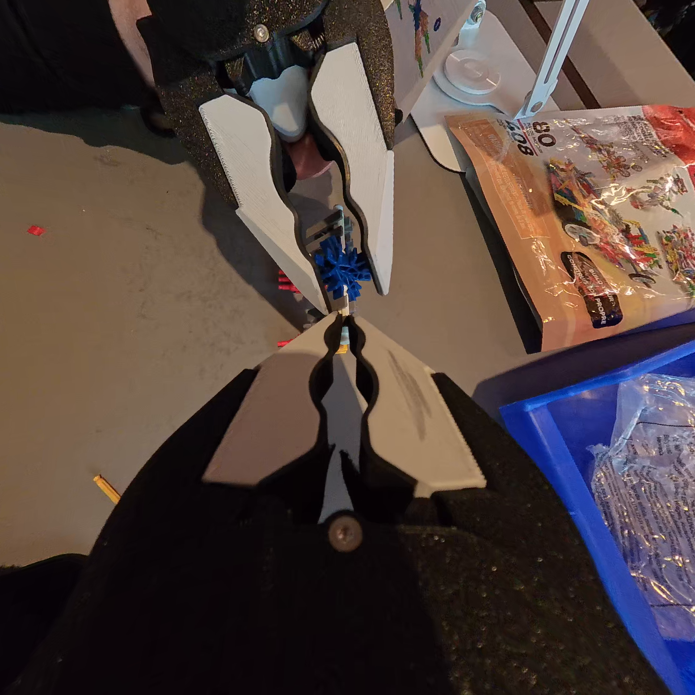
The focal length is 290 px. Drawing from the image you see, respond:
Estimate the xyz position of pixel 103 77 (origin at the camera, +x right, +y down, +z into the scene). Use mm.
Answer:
(-191, -211, 228)

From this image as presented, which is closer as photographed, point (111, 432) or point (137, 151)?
point (111, 432)

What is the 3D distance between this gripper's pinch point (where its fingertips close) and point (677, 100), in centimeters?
52.9

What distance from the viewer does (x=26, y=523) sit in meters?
0.173

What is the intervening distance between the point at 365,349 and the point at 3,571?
0.246 m

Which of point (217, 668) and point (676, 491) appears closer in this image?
point (217, 668)

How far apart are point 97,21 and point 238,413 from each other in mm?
300

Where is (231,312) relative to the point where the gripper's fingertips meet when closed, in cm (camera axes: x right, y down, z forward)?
(-9.0, -1.2, 7.1)

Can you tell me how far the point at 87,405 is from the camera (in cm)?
19.4

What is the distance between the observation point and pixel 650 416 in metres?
0.178

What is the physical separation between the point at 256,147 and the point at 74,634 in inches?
5.99

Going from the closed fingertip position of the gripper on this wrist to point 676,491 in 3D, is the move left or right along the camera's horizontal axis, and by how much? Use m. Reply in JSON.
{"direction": "right", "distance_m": 0.195}

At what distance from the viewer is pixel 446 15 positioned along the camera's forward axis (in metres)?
0.201

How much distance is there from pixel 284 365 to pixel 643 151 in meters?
0.456

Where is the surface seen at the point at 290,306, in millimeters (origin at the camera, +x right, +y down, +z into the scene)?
(-45, -33, 230)

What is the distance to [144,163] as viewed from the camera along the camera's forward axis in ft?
0.822

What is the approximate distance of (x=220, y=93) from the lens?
120 millimetres

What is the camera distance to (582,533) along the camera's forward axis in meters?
0.157

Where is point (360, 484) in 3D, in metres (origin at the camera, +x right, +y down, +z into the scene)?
(0.009, 0.093, 0.199)

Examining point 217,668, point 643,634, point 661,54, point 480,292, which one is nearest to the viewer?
point 217,668

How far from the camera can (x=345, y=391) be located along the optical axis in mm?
216

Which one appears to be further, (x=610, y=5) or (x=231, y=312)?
(x=610, y=5)

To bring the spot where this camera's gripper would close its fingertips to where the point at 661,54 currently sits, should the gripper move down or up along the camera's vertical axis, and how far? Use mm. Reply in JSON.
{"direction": "up", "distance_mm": 363}

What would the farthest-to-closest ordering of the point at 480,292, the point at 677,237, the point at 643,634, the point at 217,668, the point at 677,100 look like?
the point at 677,100 > the point at 677,237 > the point at 480,292 > the point at 643,634 > the point at 217,668

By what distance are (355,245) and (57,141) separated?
26.7cm

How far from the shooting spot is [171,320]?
21.6cm

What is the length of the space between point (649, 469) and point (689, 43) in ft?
7.454
